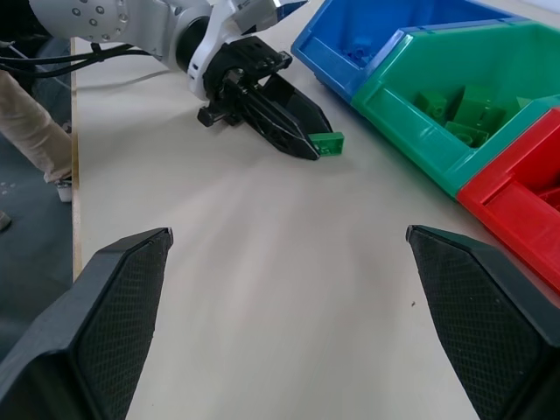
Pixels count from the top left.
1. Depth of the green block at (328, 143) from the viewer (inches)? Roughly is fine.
11
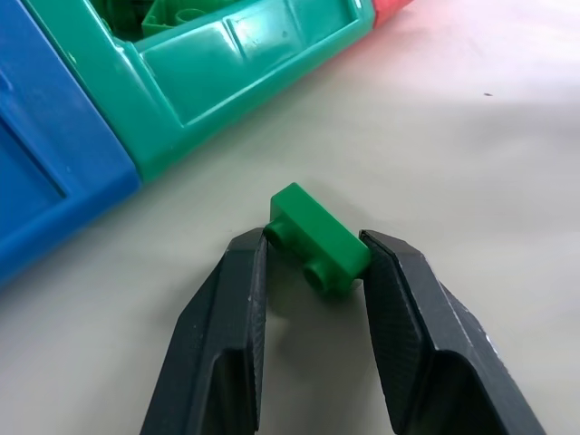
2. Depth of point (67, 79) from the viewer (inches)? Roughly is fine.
3
